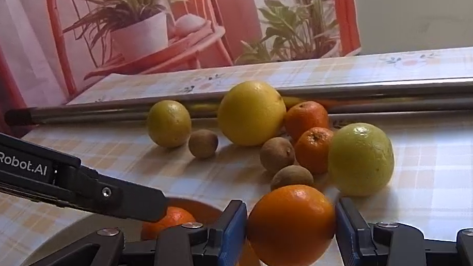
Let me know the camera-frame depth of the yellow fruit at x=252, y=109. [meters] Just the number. 0.323
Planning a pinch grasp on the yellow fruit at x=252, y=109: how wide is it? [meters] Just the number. 0.060
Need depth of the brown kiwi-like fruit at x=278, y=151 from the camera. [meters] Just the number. 0.294
